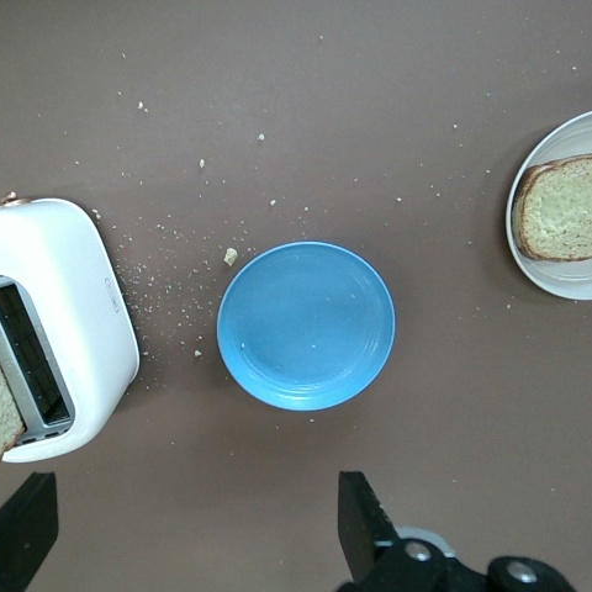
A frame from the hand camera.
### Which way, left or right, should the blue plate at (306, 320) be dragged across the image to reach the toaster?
left

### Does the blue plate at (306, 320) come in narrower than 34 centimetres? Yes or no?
yes

